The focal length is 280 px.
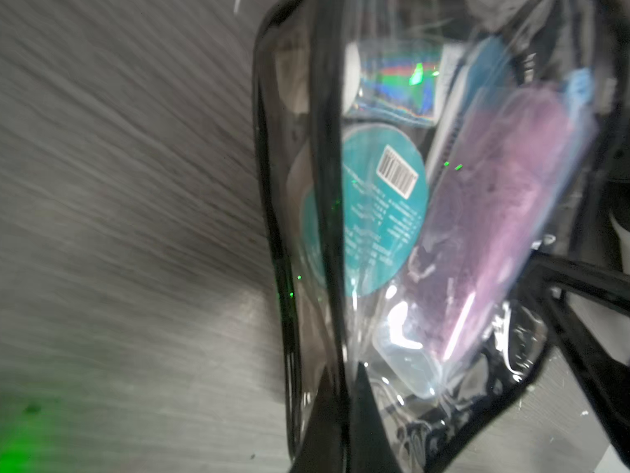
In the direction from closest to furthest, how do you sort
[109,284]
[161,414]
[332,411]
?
[332,411] → [109,284] → [161,414]

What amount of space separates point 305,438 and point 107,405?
8.4 centimetres

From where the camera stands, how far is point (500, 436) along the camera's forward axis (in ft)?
0.88

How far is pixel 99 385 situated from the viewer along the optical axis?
0.10 meters

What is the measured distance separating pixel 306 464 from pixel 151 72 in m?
0.10

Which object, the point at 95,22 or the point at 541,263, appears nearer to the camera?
the point at 95,22

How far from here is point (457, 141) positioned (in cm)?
9.4

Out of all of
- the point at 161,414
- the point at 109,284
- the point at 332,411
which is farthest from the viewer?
the point at 161,414

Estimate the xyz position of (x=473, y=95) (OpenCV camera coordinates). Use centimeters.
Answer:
(5.5, -4.6, 9.0)

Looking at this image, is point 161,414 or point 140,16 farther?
point 161,414

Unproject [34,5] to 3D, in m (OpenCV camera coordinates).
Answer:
(-0.066, -0.051, 0.070)

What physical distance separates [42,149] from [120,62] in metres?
0.03

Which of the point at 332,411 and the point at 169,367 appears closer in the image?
the point at 332,411

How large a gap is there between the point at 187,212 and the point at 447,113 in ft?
0.31

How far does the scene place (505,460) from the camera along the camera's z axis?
11.46 inches

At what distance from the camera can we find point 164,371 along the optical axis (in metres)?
0.11

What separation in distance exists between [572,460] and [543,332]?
0.49 metres

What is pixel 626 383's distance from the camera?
103mm

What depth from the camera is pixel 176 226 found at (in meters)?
0.10

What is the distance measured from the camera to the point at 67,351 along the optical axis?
97 millimetres

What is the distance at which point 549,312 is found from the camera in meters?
0.12

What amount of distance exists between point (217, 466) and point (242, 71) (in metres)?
0.16

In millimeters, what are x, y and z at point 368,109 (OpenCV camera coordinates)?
(16, -34, 78)
